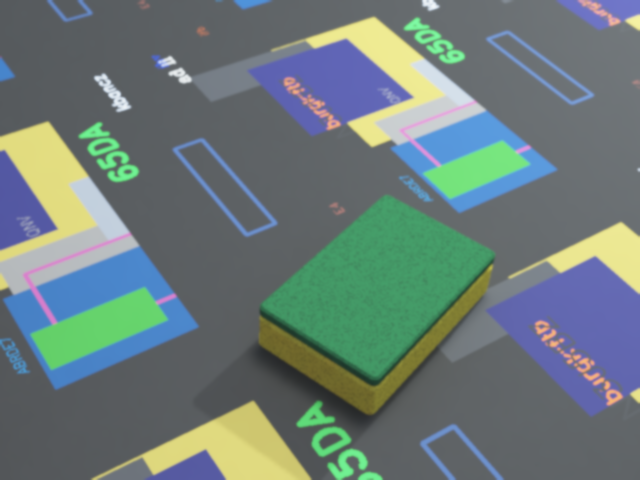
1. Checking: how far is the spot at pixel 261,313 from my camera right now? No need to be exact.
43 cm
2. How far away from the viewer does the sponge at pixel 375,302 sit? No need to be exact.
43 cm
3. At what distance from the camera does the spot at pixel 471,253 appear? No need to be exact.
46 cm
